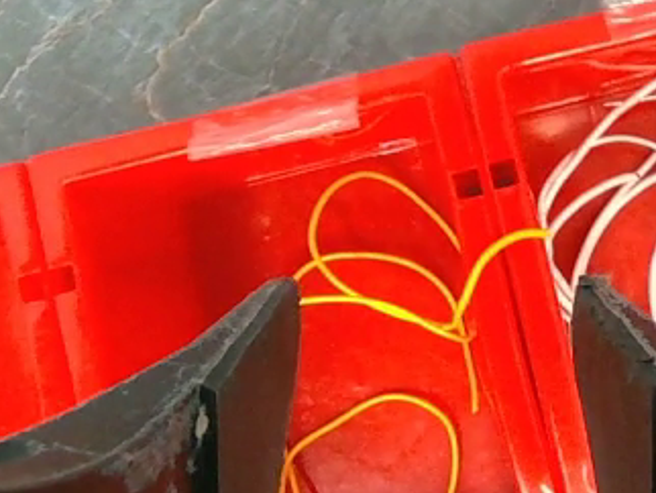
Input: Quick one: depth of the point at (371, 25)?
A) 28 centimetres
B) 50 centimetres
C) 89 centimetres
D) 16 centimetres
Output: A)
Input: Measure the point at (159, 430) to the point at (194, 365), straight line.
A) 2 centimetres
B) 4 centimetres
Output: A)
Input: I'm wondering how far the point at (371, 25) is from the point at (178, 443).
A) 22 centimetres
B) 12 centimetres
C) 6 centimetres
D) 43 centimetres
Output: A)
Input: How far apart are the point at (29, 188) and the point at (204, 381) in real space, point to point?
A) 26 centimetres
B) 15 centimetres
C) 86 centimetres
D) 48 centimetres
Output: B)
Input: If I'm looking through this camera, how far away is the point at (204, 381)?
A) 10 centimetres
B) 6 centimetres
Output: A)
